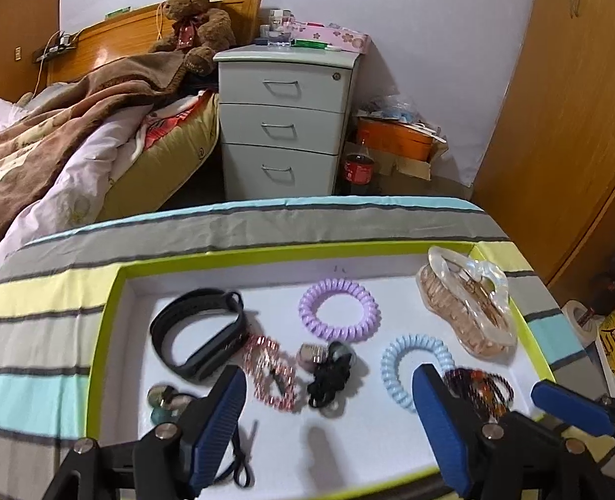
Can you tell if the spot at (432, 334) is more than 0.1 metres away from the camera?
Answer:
Yes
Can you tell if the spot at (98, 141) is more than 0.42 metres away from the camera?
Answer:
Yes
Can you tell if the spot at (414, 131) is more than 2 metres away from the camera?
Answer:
No
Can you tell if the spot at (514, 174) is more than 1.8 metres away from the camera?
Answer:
No
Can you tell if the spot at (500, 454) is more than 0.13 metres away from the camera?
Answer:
No
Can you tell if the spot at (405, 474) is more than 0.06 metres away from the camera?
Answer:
Yes
